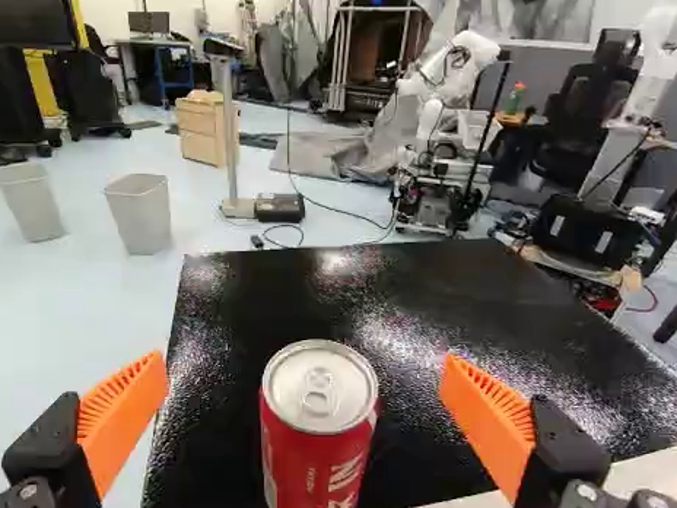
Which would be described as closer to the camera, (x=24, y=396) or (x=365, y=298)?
(x=365, y=298)

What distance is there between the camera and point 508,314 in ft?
1.30

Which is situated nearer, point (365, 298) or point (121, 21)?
point (365, 298)

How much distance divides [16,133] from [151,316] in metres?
3.06

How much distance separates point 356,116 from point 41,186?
4.61 m

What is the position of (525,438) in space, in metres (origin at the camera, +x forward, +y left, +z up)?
(0.121, -0.064, -0.064)

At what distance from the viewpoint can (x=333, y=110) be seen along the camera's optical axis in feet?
18.77

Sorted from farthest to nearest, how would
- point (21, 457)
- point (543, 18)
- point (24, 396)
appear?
point (543, 18) > point (24, 396) > point (21, 457)

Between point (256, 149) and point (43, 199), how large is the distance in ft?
8.19

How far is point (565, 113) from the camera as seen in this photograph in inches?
86.79

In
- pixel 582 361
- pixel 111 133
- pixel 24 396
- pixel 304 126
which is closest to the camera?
pixel 582 361

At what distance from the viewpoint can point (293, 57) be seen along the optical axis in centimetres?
737.9

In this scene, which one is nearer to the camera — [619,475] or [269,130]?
[619,475]

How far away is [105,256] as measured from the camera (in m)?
1.86

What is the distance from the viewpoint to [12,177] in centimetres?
182.6

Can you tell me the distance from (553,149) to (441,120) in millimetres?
698

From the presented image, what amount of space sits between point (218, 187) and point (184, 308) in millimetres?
2833

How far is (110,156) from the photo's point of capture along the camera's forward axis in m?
3.45

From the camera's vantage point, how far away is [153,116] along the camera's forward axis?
17.455ft

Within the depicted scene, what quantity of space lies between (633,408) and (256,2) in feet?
29.69

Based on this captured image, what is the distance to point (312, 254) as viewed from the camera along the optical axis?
47.2 centimetres

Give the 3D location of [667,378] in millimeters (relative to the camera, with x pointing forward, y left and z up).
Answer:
(335, -304, -116)

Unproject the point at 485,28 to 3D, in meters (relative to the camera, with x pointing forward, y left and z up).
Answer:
(3.236, -1.231, 1.901)
